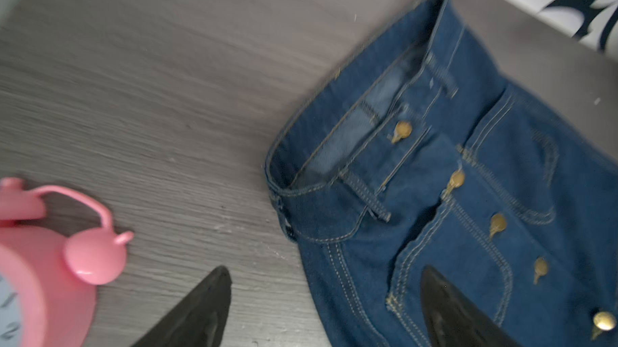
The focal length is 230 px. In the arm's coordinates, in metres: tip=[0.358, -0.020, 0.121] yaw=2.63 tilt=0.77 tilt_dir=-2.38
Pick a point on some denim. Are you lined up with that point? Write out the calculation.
Denim: pixel (373, 216)
Going straight down, the gripper lands at: (283, 249)
Offset right in the image ≈ 0.079 m
Offset up in the image ≈ 0.025 m
Image right, in the arm's axes = (cos(yaw), sin(yaw)) = (cos(2.63), sin(2.63)) = (-0.872, 0.490)
Image up, in the arm's axes = (-sin(yaw), cos(yaw)) = (-0.490, -0.872)
Move = offset right · image right + offset up · image up = 0.079 · (-0.872, 0.490) + 0.025 · (-0.490, -0.872) = (-0.081, 0.017) m
Target = tip + move = (0.358, -0.020) + (-0.081, 0.017) = (0.277, -0.003) m
Length of the move = √((-0.081)² + 0.017²) = 0.083 m
Lined up (within 0.02 m)? 0.083 ≥ 0.02, so no
